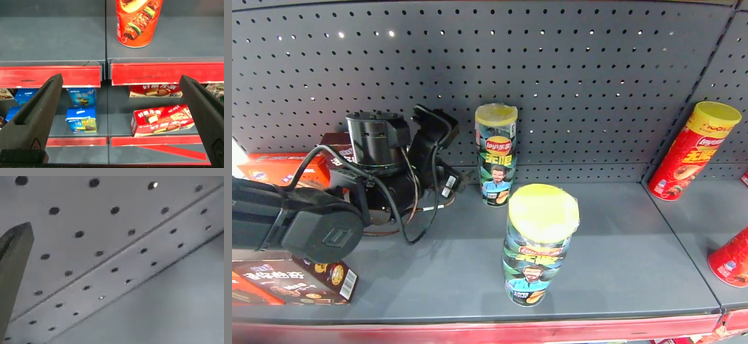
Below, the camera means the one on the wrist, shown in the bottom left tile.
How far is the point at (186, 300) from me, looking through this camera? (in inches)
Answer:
Somewhere near 8.6 in.
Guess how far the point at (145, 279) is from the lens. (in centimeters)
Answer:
I'd say 23.6 cm.
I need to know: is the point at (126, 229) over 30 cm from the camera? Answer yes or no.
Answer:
No.
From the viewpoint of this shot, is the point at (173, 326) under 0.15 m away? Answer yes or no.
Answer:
No.
